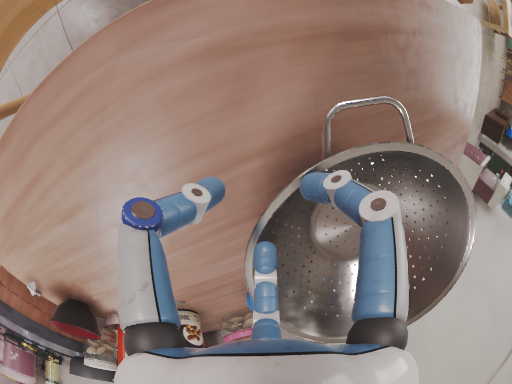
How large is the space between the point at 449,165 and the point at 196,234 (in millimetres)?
274

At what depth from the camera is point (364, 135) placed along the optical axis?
0.220 m

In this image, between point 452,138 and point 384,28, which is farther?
point 452,138

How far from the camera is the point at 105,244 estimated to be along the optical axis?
20.9 centimetres

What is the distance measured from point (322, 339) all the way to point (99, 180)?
311mm

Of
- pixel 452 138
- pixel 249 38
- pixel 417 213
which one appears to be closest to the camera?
pixel 249 38

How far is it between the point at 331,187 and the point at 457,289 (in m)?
1.962

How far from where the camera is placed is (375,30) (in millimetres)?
137

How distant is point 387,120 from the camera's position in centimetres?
21.5

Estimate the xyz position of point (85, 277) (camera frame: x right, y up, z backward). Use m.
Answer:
(-0.296, -0.148, -0.236)

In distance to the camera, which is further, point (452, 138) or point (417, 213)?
point (452, 138)

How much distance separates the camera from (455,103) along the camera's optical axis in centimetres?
23.3

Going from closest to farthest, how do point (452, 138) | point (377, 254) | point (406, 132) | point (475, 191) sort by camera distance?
1. point (377, 254)
2. point (406, 132)
3. point (452, 138)
4. point (475, 191)

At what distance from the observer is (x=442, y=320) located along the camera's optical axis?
0.782m

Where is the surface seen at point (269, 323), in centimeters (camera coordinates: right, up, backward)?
(0.8, -8.2, -10.6)

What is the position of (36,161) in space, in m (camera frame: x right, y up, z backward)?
(-0.230, 0.032, -0.117)

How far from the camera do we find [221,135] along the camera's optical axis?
0.175 metres

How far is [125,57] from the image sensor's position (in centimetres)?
10.7

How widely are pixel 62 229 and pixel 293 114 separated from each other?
1.035 ft

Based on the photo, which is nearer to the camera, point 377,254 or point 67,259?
point 377,254

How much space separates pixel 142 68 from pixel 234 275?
326 millimetres

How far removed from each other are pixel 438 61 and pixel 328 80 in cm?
23.4

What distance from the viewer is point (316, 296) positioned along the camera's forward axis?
238mm
